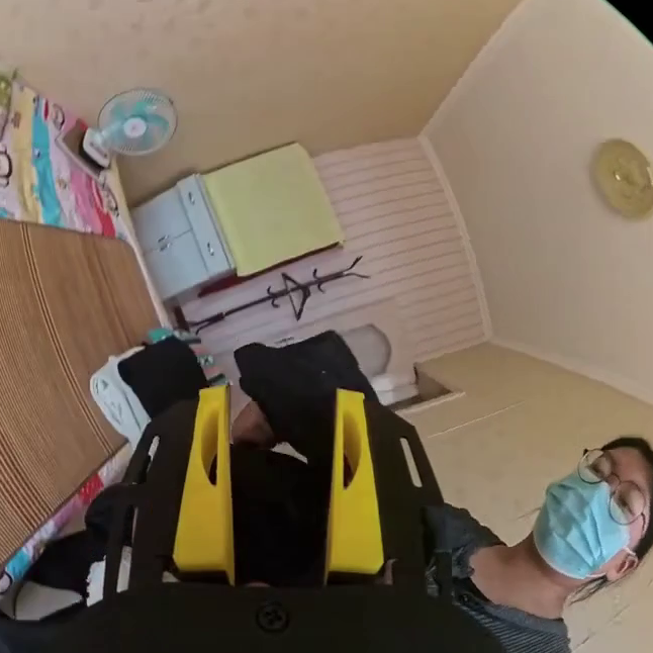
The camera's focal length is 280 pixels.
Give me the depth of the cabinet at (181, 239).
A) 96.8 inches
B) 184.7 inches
A
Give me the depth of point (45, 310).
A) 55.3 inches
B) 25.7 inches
B
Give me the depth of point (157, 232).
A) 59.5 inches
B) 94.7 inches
B
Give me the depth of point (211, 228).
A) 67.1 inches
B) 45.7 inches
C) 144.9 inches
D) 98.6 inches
D
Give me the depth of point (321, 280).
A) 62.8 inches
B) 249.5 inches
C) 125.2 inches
C
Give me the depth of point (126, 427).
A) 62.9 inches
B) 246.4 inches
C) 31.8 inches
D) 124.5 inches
C
